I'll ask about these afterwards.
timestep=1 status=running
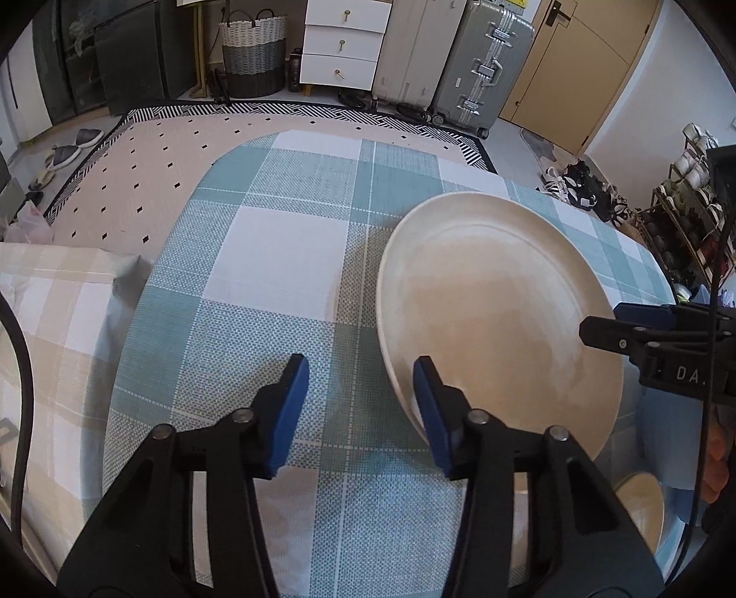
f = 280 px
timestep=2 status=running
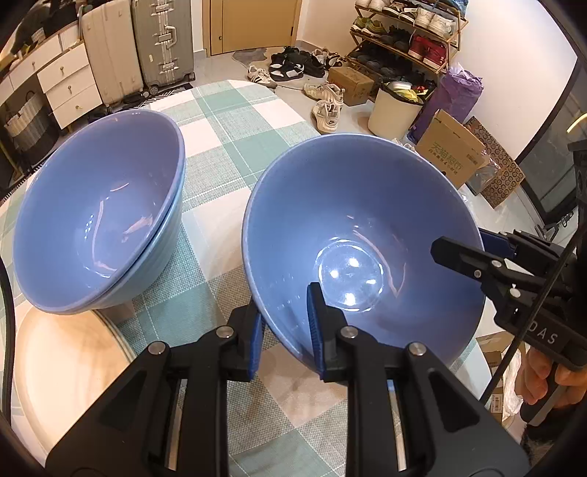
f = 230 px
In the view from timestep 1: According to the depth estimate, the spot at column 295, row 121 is 124.7 cm from the camera.
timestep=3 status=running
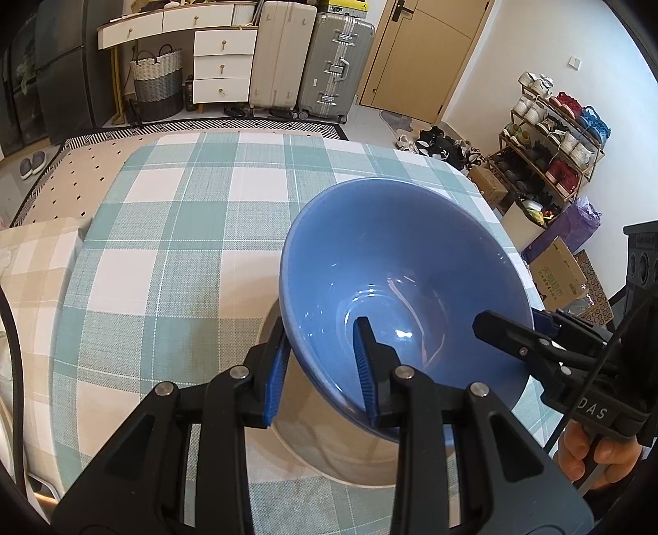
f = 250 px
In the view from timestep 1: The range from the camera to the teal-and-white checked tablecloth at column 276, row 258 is 19.1 cm.
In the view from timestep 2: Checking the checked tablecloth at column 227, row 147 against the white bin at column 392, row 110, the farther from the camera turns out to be the white bin.
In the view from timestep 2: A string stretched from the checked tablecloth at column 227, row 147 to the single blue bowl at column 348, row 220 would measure 22.6 cm.
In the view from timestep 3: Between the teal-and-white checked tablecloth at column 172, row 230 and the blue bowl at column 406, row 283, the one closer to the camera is the blue bowl.
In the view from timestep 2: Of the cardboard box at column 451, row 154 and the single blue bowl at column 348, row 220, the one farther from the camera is the cardboard box.
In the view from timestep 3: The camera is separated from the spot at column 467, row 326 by 19.0 cm.
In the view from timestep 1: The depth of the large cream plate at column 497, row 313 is 19.7 cm.
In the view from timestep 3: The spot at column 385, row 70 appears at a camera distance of 204.7 cm.
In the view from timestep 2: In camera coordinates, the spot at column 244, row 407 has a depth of 16.9 cm.
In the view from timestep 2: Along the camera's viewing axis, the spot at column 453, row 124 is 96.3 cm out.
